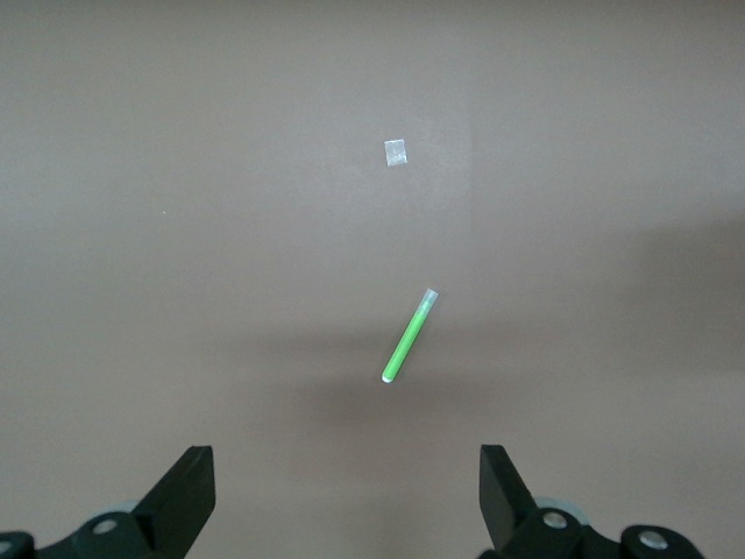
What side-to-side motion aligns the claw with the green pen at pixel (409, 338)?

Right: 5.1 centimeters.

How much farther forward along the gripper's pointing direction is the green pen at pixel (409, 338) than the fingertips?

39.9 centimeters.

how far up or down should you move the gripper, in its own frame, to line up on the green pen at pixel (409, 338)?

Down: 4.0 centimeters.

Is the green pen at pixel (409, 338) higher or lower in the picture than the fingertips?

Higher.

